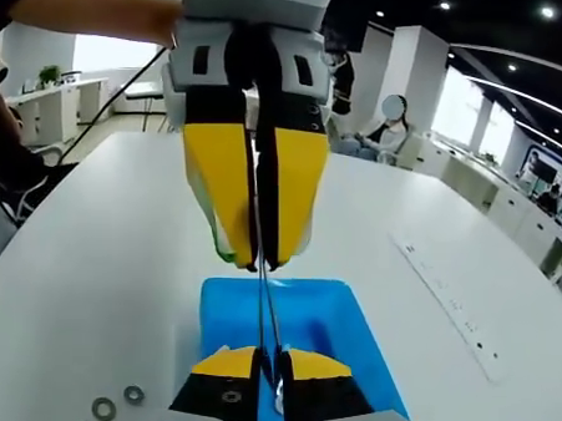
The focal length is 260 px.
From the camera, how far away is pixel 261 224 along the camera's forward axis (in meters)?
0.093

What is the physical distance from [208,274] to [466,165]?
314.8 centimetres

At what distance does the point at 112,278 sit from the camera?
221 millimetres

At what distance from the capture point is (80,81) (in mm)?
2929

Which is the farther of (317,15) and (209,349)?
(209,349)

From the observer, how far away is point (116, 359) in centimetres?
15.3

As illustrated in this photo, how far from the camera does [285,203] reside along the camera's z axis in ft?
0.291

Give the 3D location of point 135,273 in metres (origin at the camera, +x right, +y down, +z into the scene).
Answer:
(-0.149, 0.062, 0.236)

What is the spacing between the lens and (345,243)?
0.373 meters

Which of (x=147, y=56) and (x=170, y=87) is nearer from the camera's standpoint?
(x=170, y=87)

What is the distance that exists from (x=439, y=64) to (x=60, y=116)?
17.805 ft

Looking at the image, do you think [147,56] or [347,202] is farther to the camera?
[147,56]

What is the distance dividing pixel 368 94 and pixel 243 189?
4.803m

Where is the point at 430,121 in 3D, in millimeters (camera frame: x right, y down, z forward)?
(2504, -1541, 3766)

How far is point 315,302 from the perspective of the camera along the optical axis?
0.221 metres

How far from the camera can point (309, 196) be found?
9.1 centimetres

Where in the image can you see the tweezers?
(266, 307)

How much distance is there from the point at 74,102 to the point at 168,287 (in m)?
3.701
